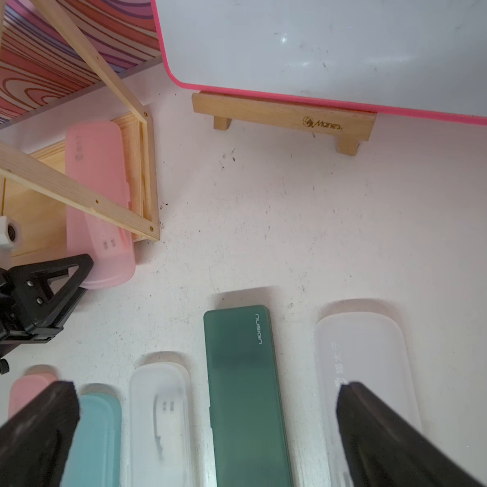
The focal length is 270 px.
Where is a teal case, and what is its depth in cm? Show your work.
Position in the image: (247, 416)
Edge pixels: (210, 403), (280, 395)
Size in pixels = √((280 - 210)² + (403 - 395)²) = 70 px
True size ≈ 7.0 cm
Distance = focal length · true size / size in pixels = 270 · 7.0 / 70 = 27.0 cm
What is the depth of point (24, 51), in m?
0.446
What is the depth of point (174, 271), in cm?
34.7
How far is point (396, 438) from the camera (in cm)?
6.8
